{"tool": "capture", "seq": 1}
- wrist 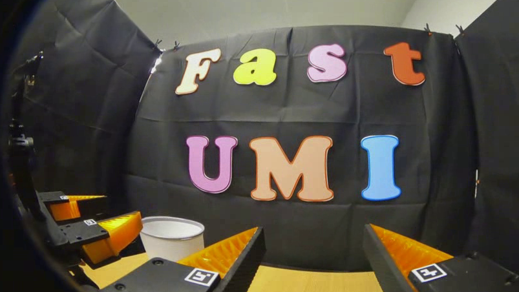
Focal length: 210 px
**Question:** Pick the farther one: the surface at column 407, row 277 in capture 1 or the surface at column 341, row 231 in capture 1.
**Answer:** surface at column 341, row 231 in capture 1

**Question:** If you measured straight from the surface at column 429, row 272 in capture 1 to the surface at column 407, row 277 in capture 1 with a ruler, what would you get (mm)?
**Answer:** 12

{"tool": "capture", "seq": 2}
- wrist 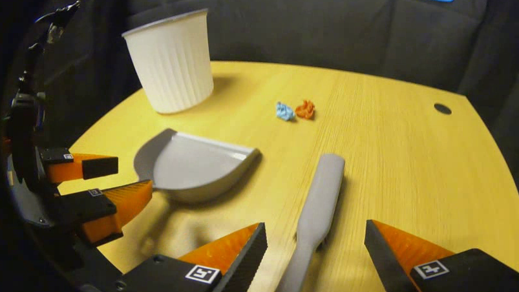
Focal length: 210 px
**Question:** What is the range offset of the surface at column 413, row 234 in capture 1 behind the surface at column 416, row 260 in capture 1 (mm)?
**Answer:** 603

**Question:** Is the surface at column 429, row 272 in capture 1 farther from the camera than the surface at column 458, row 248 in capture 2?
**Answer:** no

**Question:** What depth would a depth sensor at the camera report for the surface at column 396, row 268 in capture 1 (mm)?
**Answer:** 66

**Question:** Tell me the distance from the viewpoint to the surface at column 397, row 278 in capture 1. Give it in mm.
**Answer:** 59

